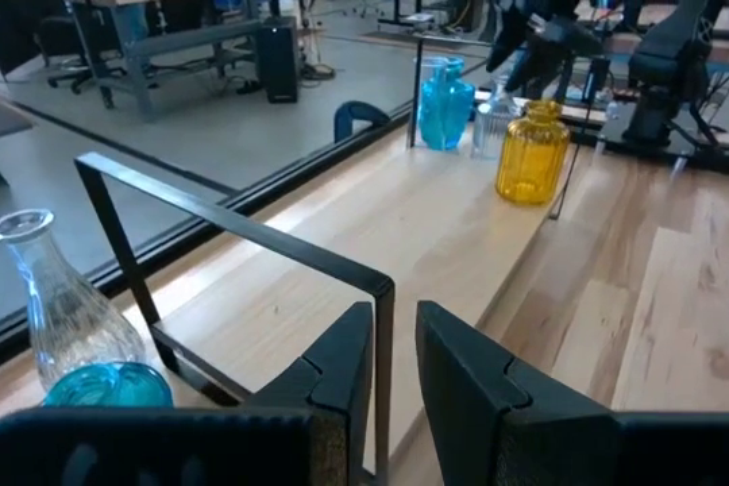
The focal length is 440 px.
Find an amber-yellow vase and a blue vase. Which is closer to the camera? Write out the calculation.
Amber-yellow vase: at (537, 134), depth ≈ 42.8 cm
Blue vase: at (447, 93), depth ≈ 62.8 cm
Compare the depths: 42.8 < 62.8
Answer: amber-yellow vase
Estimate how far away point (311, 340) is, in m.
0.307
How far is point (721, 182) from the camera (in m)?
0.589
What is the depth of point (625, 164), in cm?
64.1
